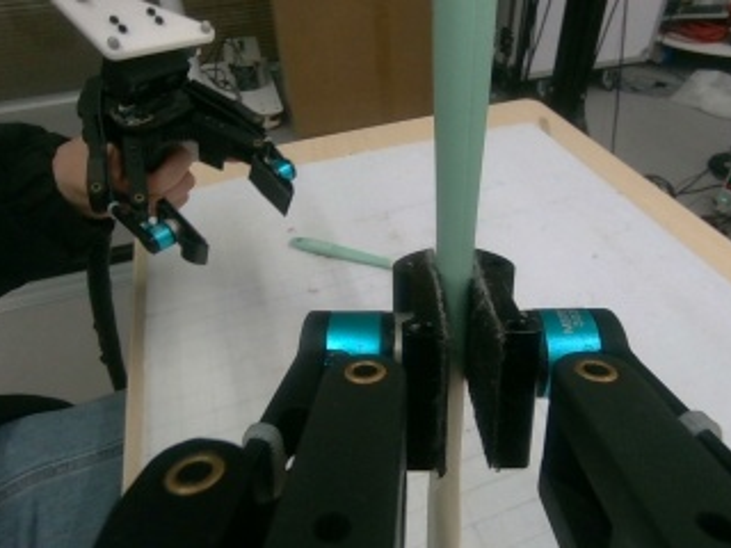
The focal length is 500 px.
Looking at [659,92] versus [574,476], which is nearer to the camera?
[574,476]

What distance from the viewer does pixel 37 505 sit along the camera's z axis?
0.406 metres

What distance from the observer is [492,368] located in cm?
8.1

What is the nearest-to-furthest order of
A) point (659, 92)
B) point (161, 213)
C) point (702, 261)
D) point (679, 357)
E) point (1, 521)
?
point (161, 213), point (679, 357), point (1, 521), point (702, 261), point (659, 92)

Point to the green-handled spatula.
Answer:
(462, 138)

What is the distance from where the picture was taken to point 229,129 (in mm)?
346

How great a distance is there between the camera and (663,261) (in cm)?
45.1

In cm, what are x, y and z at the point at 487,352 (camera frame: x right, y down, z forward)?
(2.1, 1.3, 8.3)

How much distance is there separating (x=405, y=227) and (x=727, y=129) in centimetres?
207.8

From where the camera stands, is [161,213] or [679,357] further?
[679,357]

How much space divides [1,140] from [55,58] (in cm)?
239.8

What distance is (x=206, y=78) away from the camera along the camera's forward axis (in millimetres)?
2210

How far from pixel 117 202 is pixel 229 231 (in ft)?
0.776

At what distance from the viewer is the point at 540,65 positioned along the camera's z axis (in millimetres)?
1984

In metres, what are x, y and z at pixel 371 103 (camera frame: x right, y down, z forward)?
(0.025, -0.683, 1.994)

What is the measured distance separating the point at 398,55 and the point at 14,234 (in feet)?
5.790

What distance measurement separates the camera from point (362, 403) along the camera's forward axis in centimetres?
6.3

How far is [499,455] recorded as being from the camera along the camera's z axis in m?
0.083
